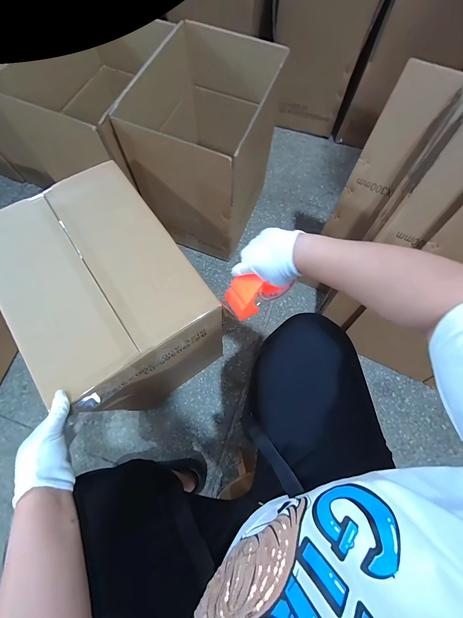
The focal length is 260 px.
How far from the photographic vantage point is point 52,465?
12.73 inches

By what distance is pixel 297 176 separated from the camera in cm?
111.1

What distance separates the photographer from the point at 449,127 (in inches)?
19.06

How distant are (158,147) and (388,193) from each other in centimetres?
58.1

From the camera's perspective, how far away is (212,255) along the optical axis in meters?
0.987

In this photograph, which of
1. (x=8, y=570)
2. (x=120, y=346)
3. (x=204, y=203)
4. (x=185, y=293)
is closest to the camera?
(x=8, y=570)

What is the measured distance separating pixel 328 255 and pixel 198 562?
44.3 cm

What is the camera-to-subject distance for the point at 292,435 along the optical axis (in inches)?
18.18

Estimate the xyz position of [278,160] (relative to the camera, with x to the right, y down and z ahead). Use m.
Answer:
(0.206, -0.649, 1.139)

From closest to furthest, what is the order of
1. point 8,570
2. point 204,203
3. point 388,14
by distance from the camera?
point 8,570, point 204,203, point 388,14

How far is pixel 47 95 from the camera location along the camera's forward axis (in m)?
0.811

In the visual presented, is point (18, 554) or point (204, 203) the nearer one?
point (18, 554)

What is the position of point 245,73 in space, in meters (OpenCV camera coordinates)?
(0.040, -0.654, 0.724)

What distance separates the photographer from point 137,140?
629 millimetres

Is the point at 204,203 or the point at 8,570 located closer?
the point at 8,570

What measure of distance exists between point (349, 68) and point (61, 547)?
1.409 meters

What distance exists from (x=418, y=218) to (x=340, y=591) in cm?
63.5

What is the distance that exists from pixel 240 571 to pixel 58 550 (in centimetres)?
20.5

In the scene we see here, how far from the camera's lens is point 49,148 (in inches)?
29.73

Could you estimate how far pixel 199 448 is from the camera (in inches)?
30.14

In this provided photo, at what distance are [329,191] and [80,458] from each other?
1.285m

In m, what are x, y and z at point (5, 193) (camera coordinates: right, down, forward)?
(-0.893, -0.457, 1.031)

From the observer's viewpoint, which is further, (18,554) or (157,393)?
(157,393)
